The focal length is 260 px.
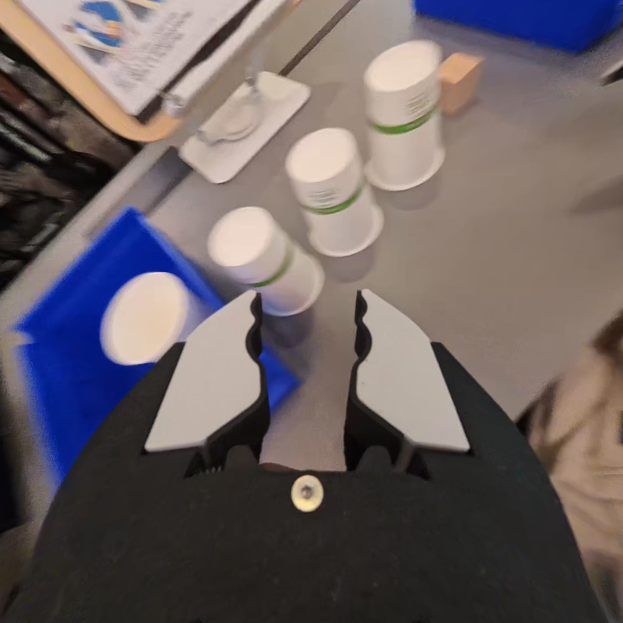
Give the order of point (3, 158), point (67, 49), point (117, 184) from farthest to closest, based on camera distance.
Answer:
point (3, 158) → point (117, 184) → point (67, 49)

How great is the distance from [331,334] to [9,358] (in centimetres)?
60.2

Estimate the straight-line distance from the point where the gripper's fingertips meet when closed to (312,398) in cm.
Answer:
17.3

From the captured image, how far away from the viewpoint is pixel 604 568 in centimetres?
25.0

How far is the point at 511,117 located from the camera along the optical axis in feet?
1.017

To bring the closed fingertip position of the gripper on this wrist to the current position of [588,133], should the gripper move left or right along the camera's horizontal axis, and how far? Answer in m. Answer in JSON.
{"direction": "right", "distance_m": 0.293}

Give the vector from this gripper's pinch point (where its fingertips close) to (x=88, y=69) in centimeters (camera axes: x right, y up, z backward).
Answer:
(-23.4, 24.6, -13.3)

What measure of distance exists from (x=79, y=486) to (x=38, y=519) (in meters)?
0.496

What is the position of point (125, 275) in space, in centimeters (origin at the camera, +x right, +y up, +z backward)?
(-25.9, 5.0, -36.4)

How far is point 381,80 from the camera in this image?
0.244 m

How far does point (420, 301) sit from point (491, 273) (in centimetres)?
7.3

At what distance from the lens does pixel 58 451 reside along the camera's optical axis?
24.5 cm

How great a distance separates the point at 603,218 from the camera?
247 mm

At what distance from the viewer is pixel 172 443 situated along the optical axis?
0.061 metres

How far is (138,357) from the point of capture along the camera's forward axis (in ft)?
0.753

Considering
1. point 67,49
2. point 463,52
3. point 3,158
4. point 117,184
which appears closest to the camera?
point 67,49

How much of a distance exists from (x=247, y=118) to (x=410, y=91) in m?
0.329

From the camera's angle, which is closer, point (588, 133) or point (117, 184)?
point (588, 133)

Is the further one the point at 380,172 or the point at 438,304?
the point at 380,172

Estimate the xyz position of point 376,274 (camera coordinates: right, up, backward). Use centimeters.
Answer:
(7.5, 4.3, -30.2)

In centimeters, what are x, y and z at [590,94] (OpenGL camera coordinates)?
(30.8, 23.9, -28.8)

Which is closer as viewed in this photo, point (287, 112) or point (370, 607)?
point (370, 607)

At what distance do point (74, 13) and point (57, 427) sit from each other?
41.1 cm

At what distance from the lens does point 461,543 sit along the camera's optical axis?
0.043m

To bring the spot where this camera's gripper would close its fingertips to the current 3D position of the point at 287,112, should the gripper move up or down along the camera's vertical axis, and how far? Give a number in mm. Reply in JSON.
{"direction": "up", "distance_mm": 324}

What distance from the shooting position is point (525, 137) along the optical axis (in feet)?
0.973

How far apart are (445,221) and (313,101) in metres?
0.315
